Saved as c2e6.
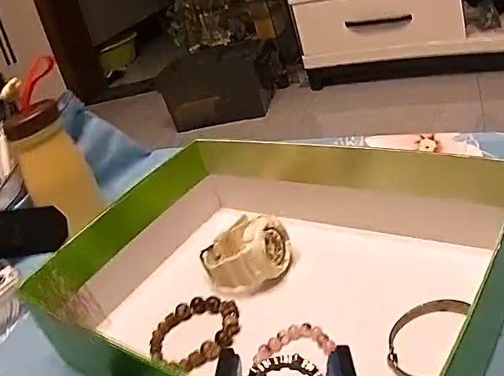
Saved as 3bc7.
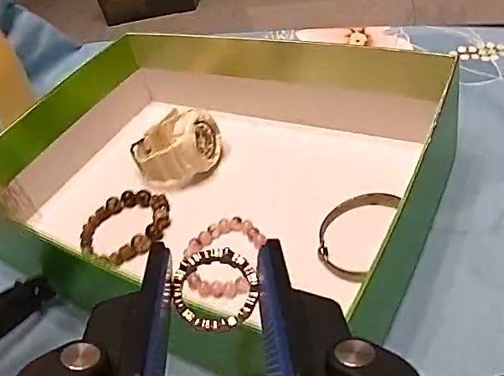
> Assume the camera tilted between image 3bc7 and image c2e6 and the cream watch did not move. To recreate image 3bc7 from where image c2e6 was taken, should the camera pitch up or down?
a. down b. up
a. down
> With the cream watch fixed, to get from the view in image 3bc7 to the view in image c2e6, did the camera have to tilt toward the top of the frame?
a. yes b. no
a. yes
